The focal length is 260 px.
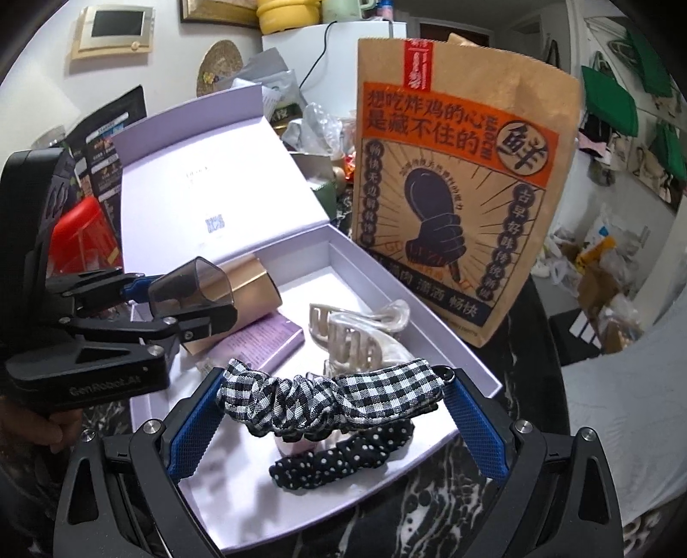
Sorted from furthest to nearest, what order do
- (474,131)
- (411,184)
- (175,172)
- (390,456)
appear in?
(175,172)
(411,184)
(390,456)
(474,131)

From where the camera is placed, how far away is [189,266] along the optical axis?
13.7 centimetres

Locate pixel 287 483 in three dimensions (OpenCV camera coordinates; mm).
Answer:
(-31, 117, 129)

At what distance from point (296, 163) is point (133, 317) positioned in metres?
0.260

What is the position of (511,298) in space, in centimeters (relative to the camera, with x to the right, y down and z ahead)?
(13.2, 0.4, 17.0)

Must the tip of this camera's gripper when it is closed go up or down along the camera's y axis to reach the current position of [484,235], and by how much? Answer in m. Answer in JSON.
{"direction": "up", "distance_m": 0.077}

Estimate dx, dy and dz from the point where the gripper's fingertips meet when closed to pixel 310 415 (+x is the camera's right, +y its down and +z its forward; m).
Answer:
(-0.010, 0.004, -0.048)

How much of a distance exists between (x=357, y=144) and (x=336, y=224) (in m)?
0.195

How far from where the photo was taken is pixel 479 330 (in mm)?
204

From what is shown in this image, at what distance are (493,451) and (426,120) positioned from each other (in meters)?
0.180

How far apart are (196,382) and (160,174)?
0.251 m

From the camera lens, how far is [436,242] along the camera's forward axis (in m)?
0.190

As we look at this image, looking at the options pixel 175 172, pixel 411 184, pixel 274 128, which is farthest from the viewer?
pixel 274 128

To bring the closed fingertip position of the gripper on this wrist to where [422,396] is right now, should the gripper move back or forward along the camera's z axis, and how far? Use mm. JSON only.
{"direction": "back", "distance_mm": 46}

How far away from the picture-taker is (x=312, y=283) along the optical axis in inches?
11.08

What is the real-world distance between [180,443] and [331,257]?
0.247m

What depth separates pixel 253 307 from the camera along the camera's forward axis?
0.717 ft

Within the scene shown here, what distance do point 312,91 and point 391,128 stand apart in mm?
815

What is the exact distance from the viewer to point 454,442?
160 mm

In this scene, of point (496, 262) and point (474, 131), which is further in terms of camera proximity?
point (496, 262)

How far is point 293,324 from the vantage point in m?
0.225

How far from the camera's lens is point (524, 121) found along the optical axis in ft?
0.317

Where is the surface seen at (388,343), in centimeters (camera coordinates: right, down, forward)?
(2.9, 2.9, 14.9)

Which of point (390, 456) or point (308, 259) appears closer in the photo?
point (390, 456)

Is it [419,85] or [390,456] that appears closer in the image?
[419,85]

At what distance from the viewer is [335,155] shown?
0.373 meters

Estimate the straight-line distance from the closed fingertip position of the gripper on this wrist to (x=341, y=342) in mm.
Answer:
47
